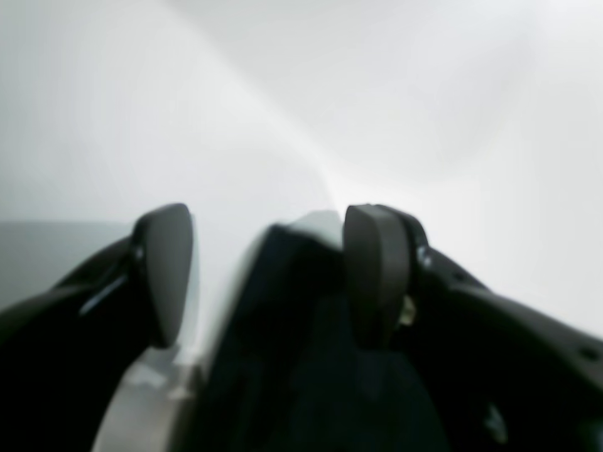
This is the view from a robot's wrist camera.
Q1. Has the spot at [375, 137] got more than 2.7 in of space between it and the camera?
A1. Yes

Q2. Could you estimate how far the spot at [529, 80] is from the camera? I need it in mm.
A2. 140 mm

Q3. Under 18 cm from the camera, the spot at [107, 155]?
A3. Yes

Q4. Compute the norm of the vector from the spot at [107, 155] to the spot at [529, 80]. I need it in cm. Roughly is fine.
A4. 16 cm

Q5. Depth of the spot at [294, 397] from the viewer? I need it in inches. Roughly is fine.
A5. 5 in

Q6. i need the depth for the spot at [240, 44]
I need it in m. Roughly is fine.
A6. 0.12 m

